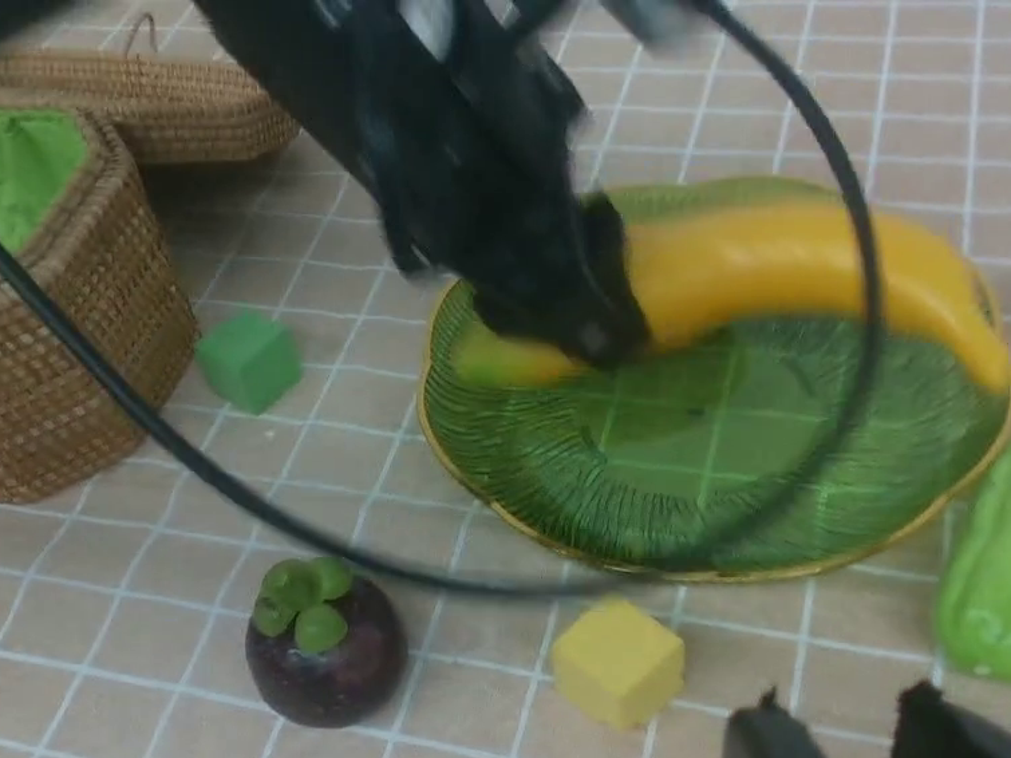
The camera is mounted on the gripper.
Moving rightward in the image from the mangosteen, is the gripper heading toward or away from the yellow cube located at (615, 651)? toward
To decrease the gap between the mangosteen and the yellow cube located at (615, 651) by moving only the mangosteen, do I sweep it left or right in the image? right
